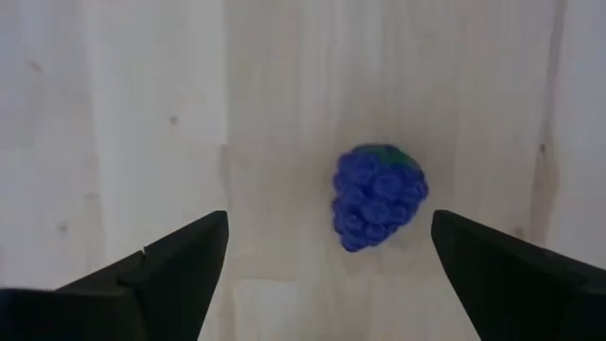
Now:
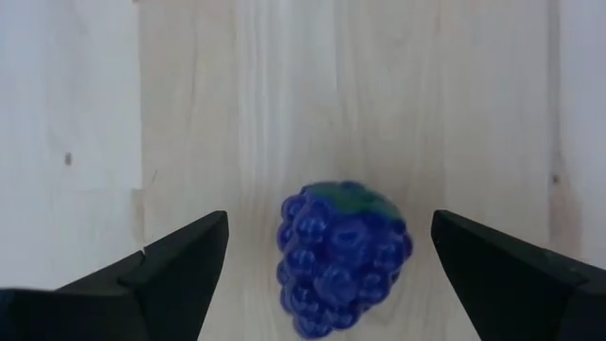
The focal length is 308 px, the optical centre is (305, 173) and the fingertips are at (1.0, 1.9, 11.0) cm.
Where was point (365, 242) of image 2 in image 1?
[396, 186]
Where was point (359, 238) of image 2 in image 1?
[392, 183]
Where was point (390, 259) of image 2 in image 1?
[413, 197]
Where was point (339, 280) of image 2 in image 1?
[379, 208]
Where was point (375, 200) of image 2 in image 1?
[404, 157]
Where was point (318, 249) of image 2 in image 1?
[365, 190]
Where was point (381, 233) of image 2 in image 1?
[406, 180]
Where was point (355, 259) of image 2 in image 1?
[389, 196]
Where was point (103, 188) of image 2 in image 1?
[198, 143]
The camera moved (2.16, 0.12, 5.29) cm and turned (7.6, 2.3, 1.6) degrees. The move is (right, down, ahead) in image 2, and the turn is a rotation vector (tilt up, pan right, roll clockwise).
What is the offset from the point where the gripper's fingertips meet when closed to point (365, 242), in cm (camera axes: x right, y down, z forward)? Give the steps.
In image 1: (396, 186)
Lens distortion: small
Corrected for the turn = (396, 186) rotated by (-7.6, -2.3, -1.6) degrees = (385, 225)
Disparity in x = 385 - 365 = 20 px
Pixels from centre = 385 - 305 = 80 px
Depth = (focal length * move right - pixels from centre * move ahead) / disparity = (308 * 2.16 - 80 * 5.29) / 20 = (665.28 - 423.2) / 20 = 242.08 / 20 = 12.1 cm
Right of the camera = (x - centre x) * depth / focal length = (365 - 305) * 12.1 / 308 = 2.4 cm
Down from the camera = (y - centre y) * depth / focal length = (242 - 173) * 12.1 / 308 = 2.7 cm
Offset = (right, down, depth) - fingertips = (2.4, 2.7, 12.1) - (1.0, 1.9, 11.0) = (1.4, 0.8, 1.1) cm
If I closed now, would that point be between the fingertips? maybe
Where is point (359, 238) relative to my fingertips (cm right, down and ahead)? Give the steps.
In image 1: (392, 183)
Lens distortion: small, but the point shifts too little to triangulate reliably
Estimated depth ~ 11.1 cm
Right of the camera = (x - centre x) * depth / focal length = (359 - 305) * 11.1 / 308 = 1.9 cm
Down from the camera = (y - centre y) * depth / focal length = (238 - 173) * 11.1 / 308 = 2.3 cm
Offset = (right, down, depth) - fingertips = (1.9, 2.3, 11.1) - (1.0, 1.9, 11.0) = (0.9, 0.4, 0.1) cm
If I closed now, would that point be between the fingertips? yes
